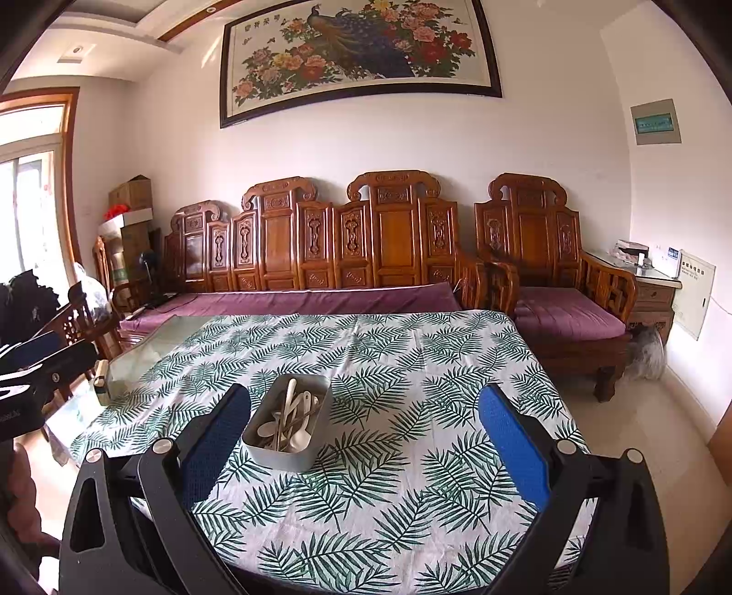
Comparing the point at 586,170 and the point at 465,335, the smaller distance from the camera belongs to the point at 465,335.
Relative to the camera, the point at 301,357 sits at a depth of 73.9 cm.
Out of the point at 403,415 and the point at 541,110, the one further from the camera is the point at 541,110.
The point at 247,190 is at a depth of 160.3 cm.
